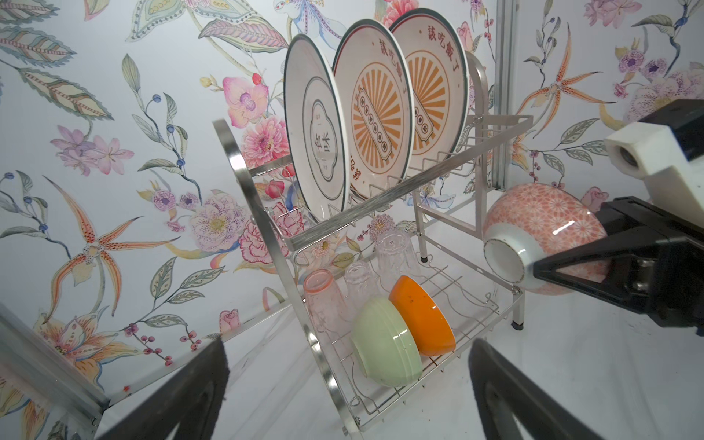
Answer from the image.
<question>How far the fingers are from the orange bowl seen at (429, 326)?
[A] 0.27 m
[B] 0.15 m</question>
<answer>A</answer>
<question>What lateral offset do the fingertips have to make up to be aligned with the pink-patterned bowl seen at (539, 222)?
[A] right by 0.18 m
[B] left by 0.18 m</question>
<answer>A</answer>
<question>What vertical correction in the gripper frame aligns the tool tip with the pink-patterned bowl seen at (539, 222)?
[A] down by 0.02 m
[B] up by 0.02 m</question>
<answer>A</answer>
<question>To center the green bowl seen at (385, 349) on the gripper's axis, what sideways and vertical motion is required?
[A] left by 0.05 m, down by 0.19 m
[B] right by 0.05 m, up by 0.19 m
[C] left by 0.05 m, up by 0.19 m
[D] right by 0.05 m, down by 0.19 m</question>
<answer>D</answer>
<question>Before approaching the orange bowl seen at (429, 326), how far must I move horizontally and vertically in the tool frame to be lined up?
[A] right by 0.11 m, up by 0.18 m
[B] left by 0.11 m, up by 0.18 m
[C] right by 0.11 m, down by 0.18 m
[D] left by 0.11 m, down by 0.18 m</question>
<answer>C</answer>
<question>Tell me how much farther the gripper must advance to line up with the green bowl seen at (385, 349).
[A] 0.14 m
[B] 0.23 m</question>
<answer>A</answer>
